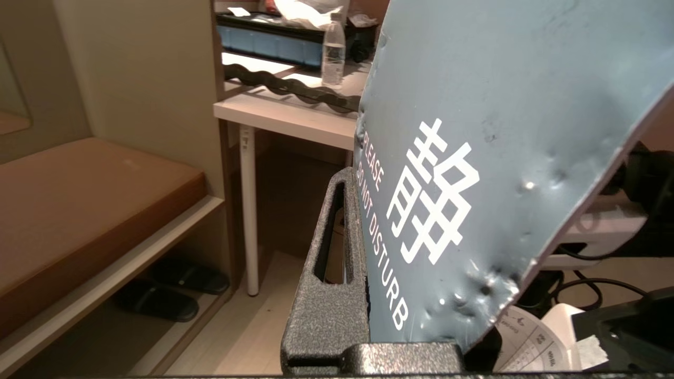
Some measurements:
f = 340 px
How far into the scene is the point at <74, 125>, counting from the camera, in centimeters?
about 100.3 cm
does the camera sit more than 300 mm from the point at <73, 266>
yep
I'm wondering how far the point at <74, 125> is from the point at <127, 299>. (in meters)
about 0.548 m
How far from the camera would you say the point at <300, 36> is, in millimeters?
about 1095 mm
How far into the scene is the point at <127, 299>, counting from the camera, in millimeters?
about 1034 mm
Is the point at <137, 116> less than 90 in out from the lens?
yep
